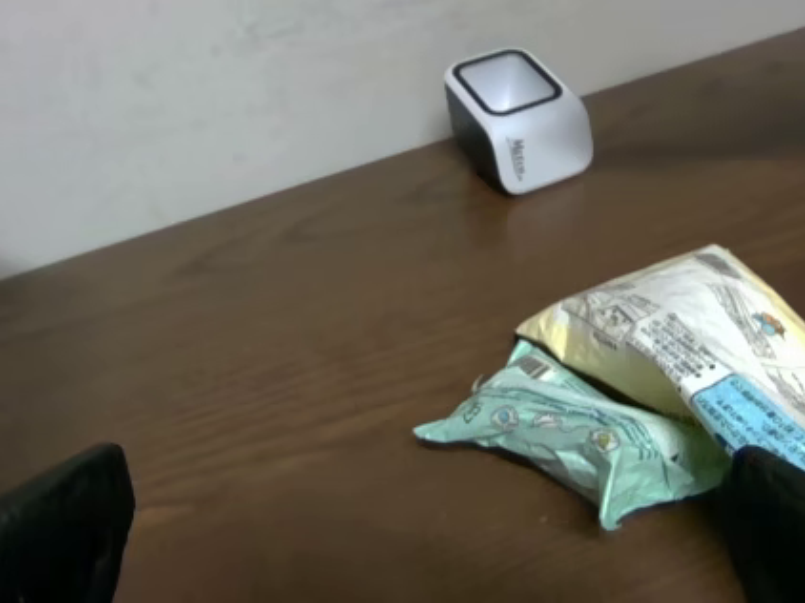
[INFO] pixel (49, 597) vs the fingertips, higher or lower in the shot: lower
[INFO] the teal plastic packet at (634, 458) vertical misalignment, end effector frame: down 105 millimetres
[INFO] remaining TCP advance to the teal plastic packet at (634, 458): 113 millimetres
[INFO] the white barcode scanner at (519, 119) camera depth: 479 millimetres
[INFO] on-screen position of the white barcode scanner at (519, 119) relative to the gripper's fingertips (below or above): above
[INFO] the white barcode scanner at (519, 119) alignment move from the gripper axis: right 77 millimetres / down 41 millimetres
